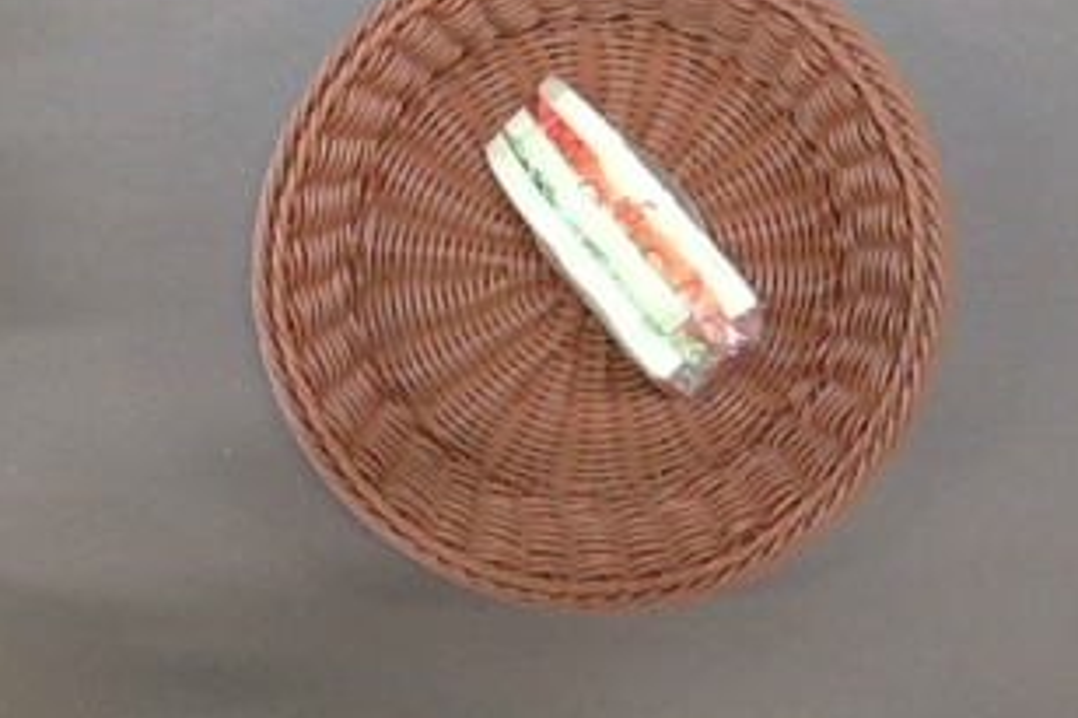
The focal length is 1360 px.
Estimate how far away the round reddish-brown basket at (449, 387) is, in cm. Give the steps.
True size ≈ 29.2 cm
Edge pixels: (356, 510), (848, 17)
Apparent size = √((848 − 356)² + (510 − 17)²) = 697 px
Depth = focal length × true size / apparent size = 1360 × 29.2 / 697 = 57.0 cm
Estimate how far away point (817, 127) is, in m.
0.592
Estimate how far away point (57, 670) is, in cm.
66.4
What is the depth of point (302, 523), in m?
0.650
